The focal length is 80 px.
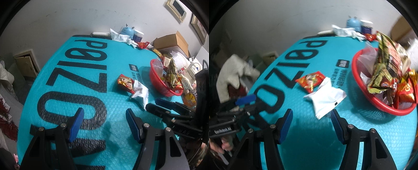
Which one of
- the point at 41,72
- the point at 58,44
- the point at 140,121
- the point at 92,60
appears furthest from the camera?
the point at 58,44

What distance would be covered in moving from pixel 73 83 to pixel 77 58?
0.117 metres

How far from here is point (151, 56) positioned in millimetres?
398

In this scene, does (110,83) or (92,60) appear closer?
(110,83)

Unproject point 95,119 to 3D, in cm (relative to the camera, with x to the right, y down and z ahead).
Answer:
(-1.9, 6.7, 16.4)

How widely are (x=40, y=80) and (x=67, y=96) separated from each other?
0.368ft

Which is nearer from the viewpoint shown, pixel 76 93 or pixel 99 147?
pixel 99 147

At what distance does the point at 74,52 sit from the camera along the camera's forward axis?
28.8 cm

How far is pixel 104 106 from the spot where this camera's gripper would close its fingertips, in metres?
0.055

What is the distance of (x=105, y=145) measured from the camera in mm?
134

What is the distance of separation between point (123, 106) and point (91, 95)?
0.273ft

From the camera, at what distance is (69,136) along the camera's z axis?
0.200ft

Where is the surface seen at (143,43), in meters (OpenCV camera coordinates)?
(0.265, -0.307, 0.435)

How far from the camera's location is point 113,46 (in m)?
0.372

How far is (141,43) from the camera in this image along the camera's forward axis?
0.447m

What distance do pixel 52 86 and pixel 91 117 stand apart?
134 mm

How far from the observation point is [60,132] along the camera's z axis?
6.1cm

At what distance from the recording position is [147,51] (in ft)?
1.416

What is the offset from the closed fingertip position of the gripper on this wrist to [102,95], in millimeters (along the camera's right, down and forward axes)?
(-5, -18, 71)

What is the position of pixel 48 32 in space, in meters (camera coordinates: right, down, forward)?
(-0.414, -0.416, 0.376)

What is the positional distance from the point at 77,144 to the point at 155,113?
0.531 ft

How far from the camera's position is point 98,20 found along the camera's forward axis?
375 mm

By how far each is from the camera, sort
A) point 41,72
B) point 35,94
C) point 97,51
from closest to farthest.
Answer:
1. point 35,94
2. point 41,72
3. point 97,51

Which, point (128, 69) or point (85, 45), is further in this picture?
point (85, 45)

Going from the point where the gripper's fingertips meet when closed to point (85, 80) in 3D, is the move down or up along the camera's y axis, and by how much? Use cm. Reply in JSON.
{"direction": "up", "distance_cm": 5.7}

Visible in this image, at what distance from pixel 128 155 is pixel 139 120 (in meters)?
0.116

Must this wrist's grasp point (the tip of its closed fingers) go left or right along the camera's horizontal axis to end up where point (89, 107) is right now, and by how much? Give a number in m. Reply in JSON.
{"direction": "left", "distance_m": 0.034}
